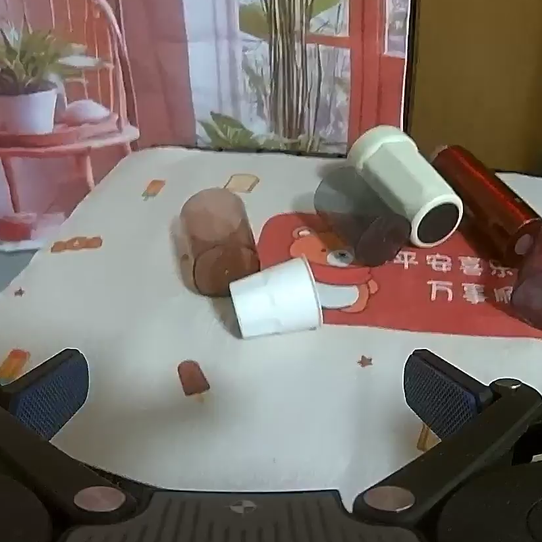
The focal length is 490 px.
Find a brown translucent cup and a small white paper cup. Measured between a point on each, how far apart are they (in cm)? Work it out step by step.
Brown translucent cup: at (218, 243), depth: about 42.7 cm
Small white paper cup: at (277, 299), depth: about 38.3 cm
Offset across the image: about 6.5 cm
Depth offset = 42.7 - 38.3 = 4.4 cm
Total distance = sqrt(offset across the image^2 + depth offset^2) = sqrt(6.5^2 + 4.4^2) = 7.8 cm
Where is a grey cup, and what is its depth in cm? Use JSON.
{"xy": [358, 210], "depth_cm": 46.1}
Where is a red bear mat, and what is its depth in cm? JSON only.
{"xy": [437, 299], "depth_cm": 43.5}
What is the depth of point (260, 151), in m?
0.900
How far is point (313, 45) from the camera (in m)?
0.776
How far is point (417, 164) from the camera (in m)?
0.498
